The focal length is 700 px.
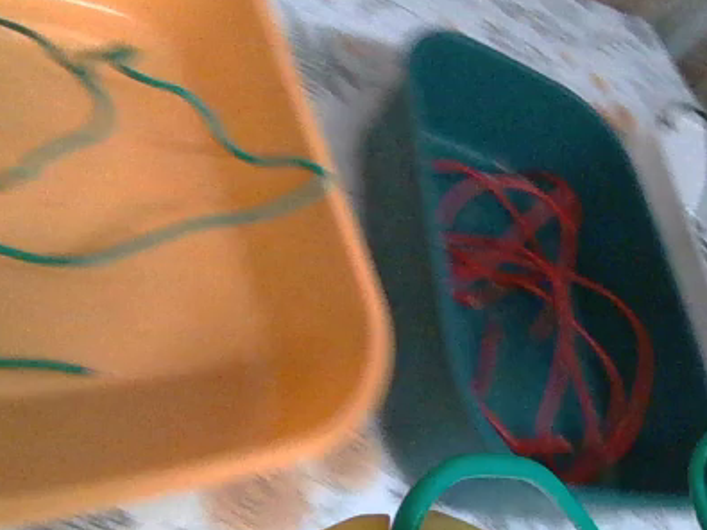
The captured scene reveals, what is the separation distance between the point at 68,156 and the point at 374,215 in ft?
0.439

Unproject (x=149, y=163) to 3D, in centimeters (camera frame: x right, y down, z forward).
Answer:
(-8.5, -4.2, 29.6)

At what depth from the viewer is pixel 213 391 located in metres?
0.256

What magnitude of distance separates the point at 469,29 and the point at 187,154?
294mm

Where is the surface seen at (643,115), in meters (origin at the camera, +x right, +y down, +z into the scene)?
(0.261, -0.135, 0.621)

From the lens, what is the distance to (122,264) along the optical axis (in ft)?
0.867

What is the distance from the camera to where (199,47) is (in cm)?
32.0

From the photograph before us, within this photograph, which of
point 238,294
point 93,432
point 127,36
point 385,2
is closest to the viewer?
point 93,432

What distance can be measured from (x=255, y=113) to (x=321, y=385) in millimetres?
117

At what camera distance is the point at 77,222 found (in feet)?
0.866

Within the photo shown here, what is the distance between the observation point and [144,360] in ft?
0.817

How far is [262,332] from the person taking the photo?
0.276 meters

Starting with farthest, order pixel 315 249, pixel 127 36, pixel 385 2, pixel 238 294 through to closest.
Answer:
pixel 385 2
pixel 127 36
pixel 238 294
pixel 315 249

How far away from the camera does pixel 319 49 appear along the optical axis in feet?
1.337

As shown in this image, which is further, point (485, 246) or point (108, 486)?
point (485, 246)

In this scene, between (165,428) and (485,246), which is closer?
(165,428)

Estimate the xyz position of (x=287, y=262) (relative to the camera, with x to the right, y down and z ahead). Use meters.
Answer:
(-0.025, -0.001, 0.268)

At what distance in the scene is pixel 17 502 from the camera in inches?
5.89

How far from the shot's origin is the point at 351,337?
235 millimetres

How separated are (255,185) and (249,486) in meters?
0.118

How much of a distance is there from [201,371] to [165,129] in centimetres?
11.4

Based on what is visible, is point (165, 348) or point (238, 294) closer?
point (165, 348)

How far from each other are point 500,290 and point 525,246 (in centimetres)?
4.2
